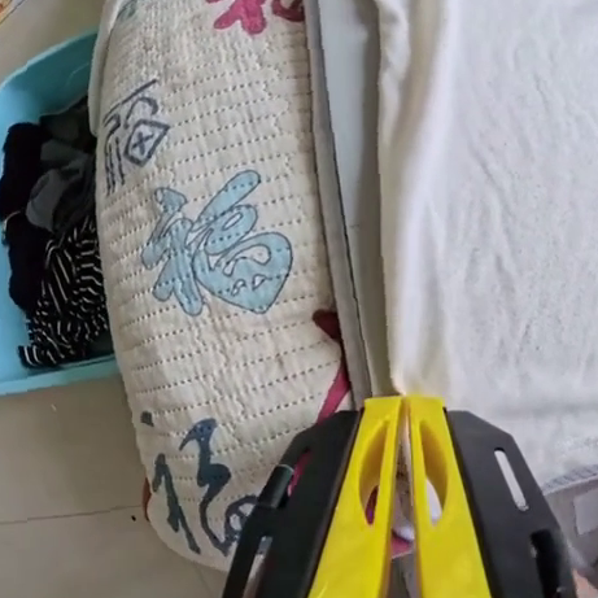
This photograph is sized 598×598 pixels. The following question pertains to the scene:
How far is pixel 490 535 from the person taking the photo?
0.056m

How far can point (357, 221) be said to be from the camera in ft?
0.563

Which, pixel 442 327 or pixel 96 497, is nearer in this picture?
pixel 442 327

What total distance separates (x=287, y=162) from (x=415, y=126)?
0.066m

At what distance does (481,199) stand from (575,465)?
0.513ft

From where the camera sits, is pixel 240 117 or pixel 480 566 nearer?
pixel 480 566

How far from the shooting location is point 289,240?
0.608 ft

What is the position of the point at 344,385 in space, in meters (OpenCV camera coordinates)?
(0.021, 0.042, 0.173)

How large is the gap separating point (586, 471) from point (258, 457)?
187 millimetres

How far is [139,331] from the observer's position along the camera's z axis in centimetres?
19.6

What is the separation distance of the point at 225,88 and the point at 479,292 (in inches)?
7.05

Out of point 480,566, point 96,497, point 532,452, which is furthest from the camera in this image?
point 96,497

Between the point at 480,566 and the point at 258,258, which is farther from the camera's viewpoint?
the point at 258,258

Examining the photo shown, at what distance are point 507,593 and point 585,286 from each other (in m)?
0.173

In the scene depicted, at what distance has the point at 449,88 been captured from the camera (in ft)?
0.548

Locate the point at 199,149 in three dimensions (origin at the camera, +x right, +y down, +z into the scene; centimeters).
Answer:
(-5.7, -8.2, 19.6)

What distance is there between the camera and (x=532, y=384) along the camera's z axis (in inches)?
5.95

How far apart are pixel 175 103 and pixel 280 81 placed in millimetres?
61

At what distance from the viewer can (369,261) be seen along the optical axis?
169 millimetres

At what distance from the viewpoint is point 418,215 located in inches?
6.28

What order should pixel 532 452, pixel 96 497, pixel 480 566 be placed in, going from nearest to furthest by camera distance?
pixel 480 566 → pixel 532 452 → pixel 96 497

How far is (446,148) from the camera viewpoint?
165 mm

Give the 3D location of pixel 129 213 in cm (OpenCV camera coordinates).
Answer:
(-10.0, -5.3, 20.8)
